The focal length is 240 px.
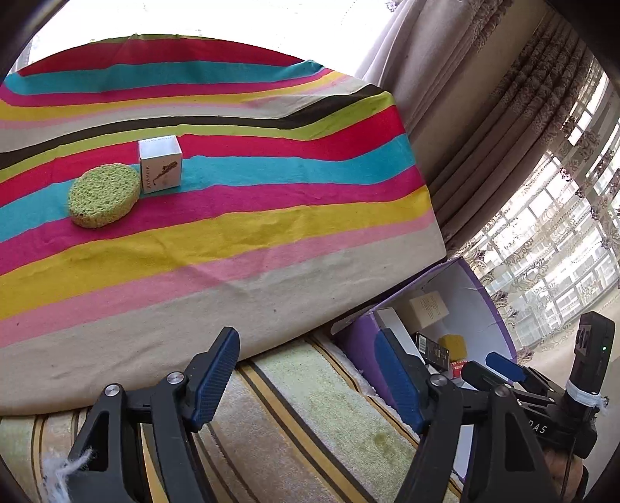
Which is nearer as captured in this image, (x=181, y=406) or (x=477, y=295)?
(x=181, y=406)

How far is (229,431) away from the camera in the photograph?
0.327 feet

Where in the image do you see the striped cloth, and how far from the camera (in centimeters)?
(233, 240), 19.6 centimeters

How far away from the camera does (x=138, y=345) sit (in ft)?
0.387

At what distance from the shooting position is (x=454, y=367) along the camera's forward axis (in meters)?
0.306

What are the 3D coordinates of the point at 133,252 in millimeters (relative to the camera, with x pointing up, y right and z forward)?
(12, -133, 149)

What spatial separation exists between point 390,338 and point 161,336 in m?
0.134

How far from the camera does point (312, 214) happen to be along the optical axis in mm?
264

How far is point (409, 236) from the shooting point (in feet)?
1.101

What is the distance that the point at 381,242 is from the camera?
0.290 meters

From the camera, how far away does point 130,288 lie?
13.4cm

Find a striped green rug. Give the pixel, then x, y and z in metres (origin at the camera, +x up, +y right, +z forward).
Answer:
(310, 406), at (-0.083, 0.003, 0.125)

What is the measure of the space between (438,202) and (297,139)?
770 mm

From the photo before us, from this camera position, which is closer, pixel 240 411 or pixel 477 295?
pixel 240 411

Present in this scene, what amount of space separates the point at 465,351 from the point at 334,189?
376 millimetres

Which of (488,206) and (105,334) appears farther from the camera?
(488,206)

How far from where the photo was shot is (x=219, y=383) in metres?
0.082

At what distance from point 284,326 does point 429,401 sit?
0.399 ft

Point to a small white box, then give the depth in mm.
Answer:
(161, 165), 172 mm

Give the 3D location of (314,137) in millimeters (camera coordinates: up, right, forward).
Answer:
(247, 15, 404)
